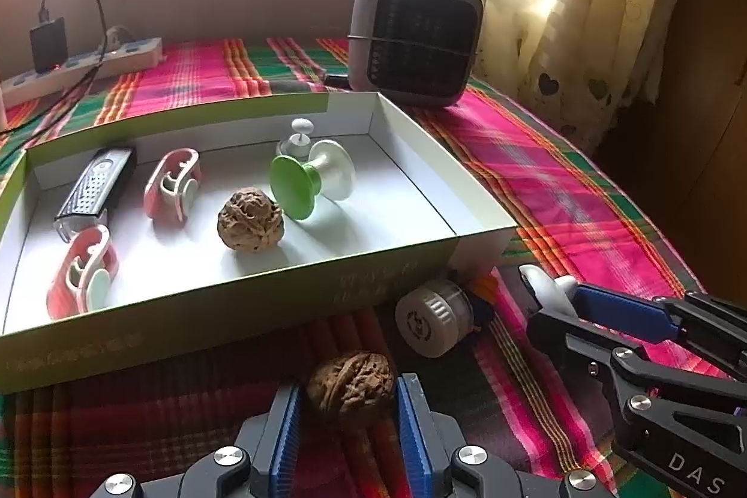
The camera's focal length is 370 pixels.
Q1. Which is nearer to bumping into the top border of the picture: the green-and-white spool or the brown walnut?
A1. the green-and-white spool

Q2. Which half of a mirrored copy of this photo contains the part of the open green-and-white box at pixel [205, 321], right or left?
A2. right

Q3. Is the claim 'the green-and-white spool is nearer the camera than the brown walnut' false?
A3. yes

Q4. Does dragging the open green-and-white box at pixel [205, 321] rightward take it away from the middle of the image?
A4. no

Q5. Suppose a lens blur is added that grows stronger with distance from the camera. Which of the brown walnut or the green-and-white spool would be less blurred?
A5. the brown walnut

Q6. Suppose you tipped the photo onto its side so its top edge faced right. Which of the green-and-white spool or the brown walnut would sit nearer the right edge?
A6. the green-and-white spool

